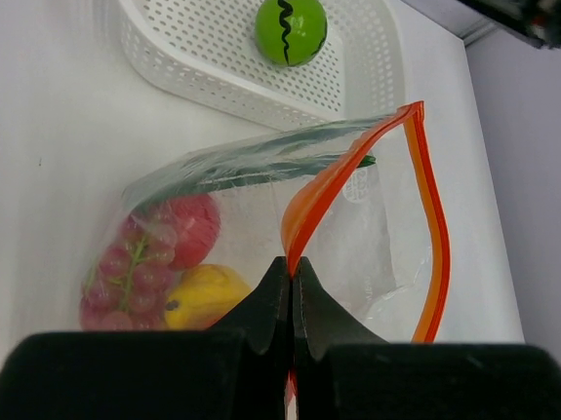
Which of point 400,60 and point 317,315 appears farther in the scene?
point 400,60

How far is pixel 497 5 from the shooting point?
0.852ft

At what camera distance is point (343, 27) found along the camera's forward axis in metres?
0.550

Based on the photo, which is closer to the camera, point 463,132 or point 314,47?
point 314,47

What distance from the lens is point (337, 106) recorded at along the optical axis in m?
0.525

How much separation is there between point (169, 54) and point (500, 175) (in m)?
0.713

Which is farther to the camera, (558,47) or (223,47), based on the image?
(223,47)

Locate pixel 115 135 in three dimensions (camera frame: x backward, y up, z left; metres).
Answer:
(-0.346, 0.067, 0.148)

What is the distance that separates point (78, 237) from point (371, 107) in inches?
15.08

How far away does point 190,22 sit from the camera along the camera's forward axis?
1.383ft

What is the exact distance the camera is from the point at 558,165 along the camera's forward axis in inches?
26.94

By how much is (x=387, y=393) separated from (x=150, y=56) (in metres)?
0.349

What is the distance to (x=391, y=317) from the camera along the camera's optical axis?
0.487 metres

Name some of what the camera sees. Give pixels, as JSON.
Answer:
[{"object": "bag", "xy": [362, 237]}]

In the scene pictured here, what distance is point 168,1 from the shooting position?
0.412 metres

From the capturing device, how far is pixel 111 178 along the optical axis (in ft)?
1.098

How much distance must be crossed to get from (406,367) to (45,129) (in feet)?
1.173

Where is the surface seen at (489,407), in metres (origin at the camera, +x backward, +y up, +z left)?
(-0.029, -0.016, -0.017)
